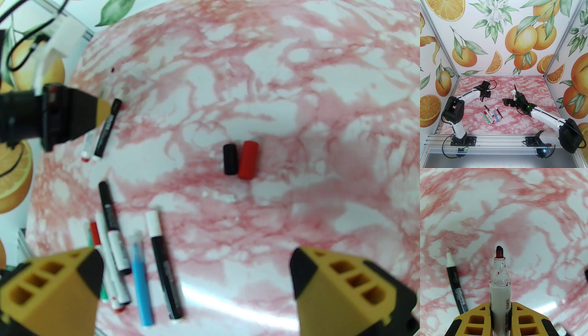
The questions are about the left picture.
(1) Does the white cap at column 153, row 223 lie left or right of the jaws?
[A] left
[B] right
Solution: A
(2) Does the black cap at column 230, row 160 lie left or right of the jaws?
[A] right
[B] left
Solution: A
(3) Does the red cap at column 248, row 160 lie left or right of the jaws?
[A] right
[B] left
Solution: A
(4) Along the gripper's forward direction, how far do the fingertips have left to the white cap at column 153, row 223?
[A] 27 millimetres
[B] 124 millimetres
[C] 266 millimetres
[D] 58 millimetres
Solution: B
(5) How far does the red cap at column 248, row 160 lie from the point of view of this shot?
[A] 115 millimetres
[B] 213 millimetres
Solution: B
